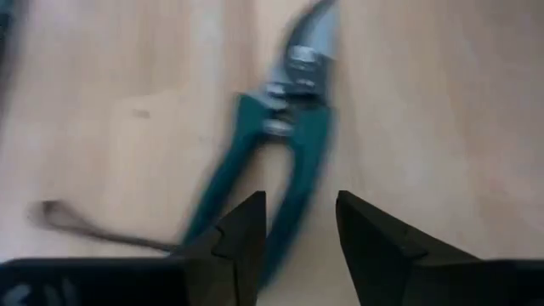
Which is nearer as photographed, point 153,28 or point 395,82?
point 395,82

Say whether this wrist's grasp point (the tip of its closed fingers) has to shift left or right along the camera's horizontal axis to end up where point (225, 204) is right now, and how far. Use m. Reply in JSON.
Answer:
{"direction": "left", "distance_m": 0.034}

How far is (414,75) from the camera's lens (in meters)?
0.138

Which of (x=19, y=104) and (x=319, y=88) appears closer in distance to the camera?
(x=319, y=88)

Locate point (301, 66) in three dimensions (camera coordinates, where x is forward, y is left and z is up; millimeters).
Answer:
(145, -15, 46)

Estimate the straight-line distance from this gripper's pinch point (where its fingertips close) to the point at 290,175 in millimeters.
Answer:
25

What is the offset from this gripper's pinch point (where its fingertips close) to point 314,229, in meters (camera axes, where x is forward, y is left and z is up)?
(0.019, -0.009, -0.016)

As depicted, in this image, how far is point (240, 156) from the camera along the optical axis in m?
0.141

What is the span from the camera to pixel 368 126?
5.36 inches

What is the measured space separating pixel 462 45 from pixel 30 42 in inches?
11.31

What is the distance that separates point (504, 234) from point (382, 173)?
53 mm

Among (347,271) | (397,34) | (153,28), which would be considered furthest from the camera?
(153,28)

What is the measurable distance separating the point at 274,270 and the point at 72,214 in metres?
0.122

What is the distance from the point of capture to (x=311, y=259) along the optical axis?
125mm

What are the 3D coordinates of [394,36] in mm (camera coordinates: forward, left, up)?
(146, -66, 63)

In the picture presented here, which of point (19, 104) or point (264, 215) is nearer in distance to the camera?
point (264, 215)

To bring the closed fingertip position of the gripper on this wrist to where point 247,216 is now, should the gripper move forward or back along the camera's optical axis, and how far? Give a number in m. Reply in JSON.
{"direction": "back", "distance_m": 0.028}

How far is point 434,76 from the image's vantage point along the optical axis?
0.136 meters

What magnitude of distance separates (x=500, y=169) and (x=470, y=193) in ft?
0.055

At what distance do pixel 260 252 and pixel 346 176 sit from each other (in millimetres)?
62

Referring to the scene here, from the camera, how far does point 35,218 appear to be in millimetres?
162

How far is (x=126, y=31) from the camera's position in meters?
0.188

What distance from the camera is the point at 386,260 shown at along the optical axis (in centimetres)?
6.7

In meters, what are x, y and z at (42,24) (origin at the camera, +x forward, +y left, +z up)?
(0.208, 0.175, 0.100)

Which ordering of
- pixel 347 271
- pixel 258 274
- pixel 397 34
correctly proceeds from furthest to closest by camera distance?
1. pixel 397 34
2. pixel 347 271
3. pixel 258 274

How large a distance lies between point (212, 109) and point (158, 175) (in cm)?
4.8

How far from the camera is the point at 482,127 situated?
125 millimetres
